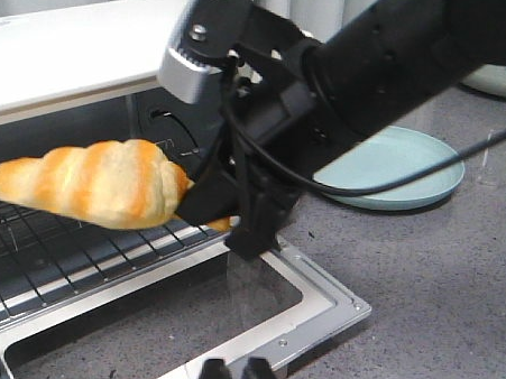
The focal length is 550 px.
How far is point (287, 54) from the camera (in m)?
0.282
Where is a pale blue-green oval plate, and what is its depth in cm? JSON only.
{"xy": [396, 151], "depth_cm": 72.0}
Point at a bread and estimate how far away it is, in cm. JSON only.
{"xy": [119, 185], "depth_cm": 35.3}
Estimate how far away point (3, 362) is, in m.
0.382
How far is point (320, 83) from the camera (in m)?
0.281
